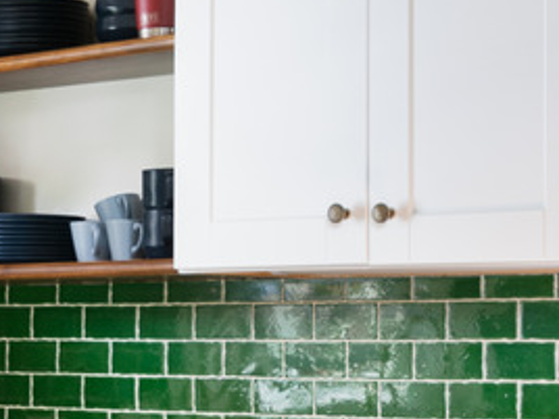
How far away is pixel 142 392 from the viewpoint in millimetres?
4255

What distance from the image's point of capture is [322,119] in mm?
3431

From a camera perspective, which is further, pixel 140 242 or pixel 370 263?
pixel 140 242

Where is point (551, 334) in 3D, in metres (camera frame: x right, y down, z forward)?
(0.49, 0.23, 3.60)

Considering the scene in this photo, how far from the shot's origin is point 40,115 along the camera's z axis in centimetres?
447

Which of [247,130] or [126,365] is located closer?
[247,130]

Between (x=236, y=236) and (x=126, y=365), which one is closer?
(x=236, y=236)

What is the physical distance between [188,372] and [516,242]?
1.20m

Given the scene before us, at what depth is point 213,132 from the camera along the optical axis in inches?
142

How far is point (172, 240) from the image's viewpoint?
391 cm

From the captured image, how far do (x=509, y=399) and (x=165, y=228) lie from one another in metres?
0.76

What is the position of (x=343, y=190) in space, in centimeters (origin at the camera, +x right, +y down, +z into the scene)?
(11, -3, 339)

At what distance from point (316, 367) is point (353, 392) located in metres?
0.11

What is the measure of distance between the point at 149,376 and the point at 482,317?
2.86 ft

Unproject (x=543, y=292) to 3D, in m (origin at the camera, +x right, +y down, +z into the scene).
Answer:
(0.48, 0.15, 3.61)

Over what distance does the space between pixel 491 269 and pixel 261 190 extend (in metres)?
0.43

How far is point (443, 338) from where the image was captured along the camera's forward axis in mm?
3750

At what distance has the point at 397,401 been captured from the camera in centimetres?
382

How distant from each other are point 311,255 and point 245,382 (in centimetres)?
72

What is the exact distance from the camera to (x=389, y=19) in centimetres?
334

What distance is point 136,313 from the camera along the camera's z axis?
428 centimetres
